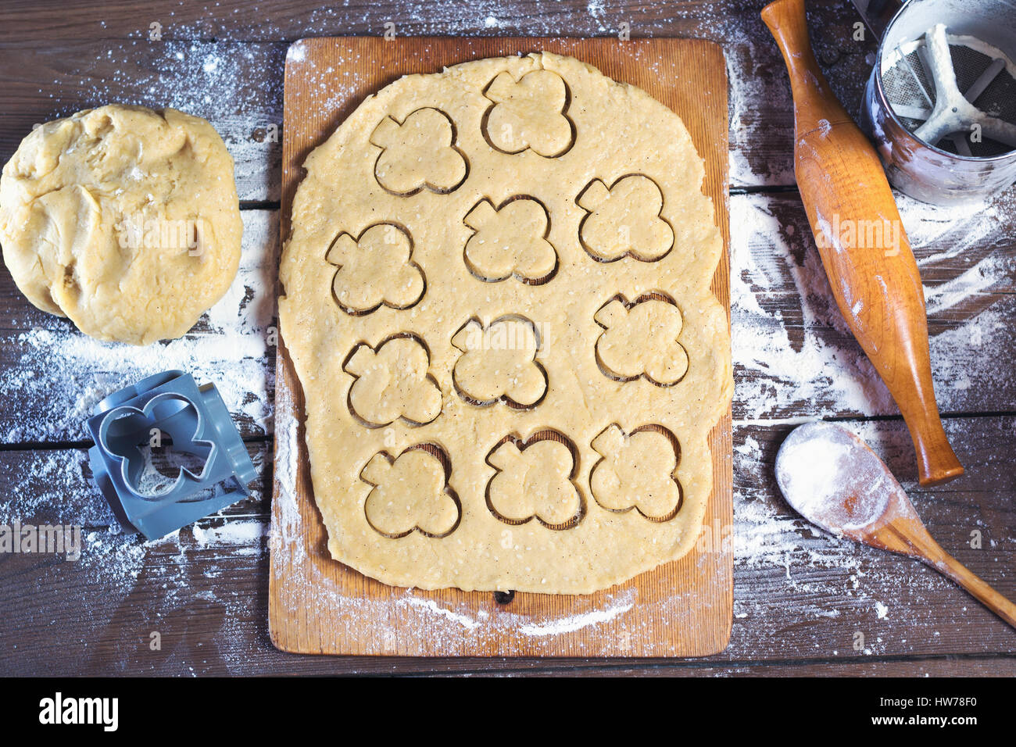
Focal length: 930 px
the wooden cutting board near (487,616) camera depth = 55.6 cm
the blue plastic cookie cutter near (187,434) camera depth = 56.1 cm
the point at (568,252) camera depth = 56.5 cm
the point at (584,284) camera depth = 56.3 cm
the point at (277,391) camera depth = 56.5 cm
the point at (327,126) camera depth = 58.1 cm
